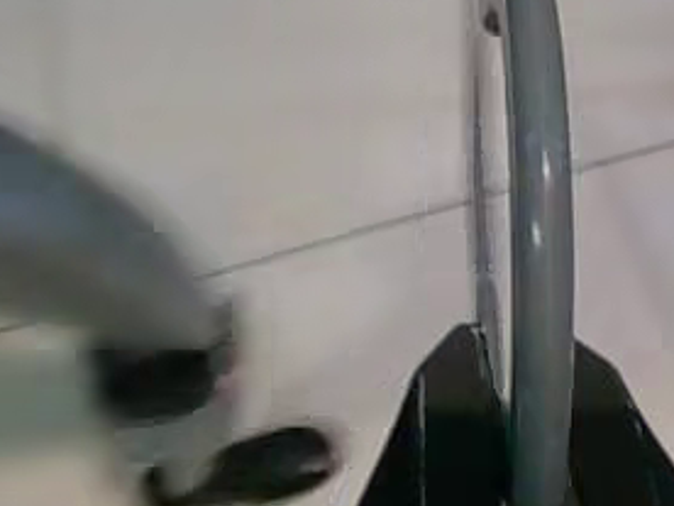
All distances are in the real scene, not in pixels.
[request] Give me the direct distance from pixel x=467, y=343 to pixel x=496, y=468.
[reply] about 0.8 inches
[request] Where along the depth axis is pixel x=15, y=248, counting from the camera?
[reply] about 18.1 inches
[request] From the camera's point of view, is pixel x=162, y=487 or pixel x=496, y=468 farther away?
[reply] pixel x=162, y=487
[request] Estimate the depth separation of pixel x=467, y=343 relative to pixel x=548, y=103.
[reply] about 0.8 inches
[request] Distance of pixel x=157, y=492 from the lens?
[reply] about 32.6 inches
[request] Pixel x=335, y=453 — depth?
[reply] about 33.8 inches
